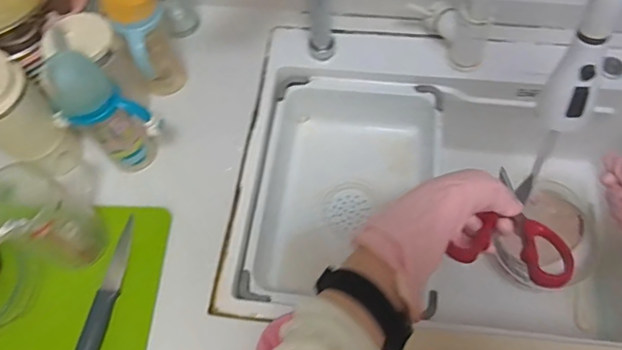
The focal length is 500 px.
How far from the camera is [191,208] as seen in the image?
675mm

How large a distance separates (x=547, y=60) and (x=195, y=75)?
21.22 inches

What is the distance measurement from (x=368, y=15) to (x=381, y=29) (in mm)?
29

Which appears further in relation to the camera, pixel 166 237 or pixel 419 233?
pixel 166 237

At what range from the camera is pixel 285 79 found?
0.774 m

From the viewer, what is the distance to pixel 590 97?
0.440 metres

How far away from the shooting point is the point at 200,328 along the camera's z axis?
1.970 feet

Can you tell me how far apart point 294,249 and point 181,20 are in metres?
0.406

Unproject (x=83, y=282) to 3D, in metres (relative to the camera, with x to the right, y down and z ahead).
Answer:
(-0.287, 0.135, 0.640)

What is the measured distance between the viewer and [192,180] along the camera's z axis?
69.3 centimetres

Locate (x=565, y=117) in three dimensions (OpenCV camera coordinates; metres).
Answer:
(0.244, -0.055, 0.465)

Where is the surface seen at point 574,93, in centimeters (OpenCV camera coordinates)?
(24.2, -7.5, 44.6)

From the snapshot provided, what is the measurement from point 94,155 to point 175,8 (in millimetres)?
267

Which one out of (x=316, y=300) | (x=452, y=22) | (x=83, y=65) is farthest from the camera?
(x=452, y=22)

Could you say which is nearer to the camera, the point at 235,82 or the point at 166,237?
the point at 166,237

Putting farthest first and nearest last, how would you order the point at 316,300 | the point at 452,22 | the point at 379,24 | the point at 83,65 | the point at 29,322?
the point at 379,24 > the point at 452,22 > the point at 29,322 > the point at 83,65 > the point at 316,300

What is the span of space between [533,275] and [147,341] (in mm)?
438

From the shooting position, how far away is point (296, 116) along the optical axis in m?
0.841

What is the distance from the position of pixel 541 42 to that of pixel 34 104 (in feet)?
2.346

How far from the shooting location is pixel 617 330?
2.339 ft

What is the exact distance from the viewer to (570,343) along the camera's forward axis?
53.5 cm

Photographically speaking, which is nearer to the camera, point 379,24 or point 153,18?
point 153,18

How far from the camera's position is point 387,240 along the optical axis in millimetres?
392
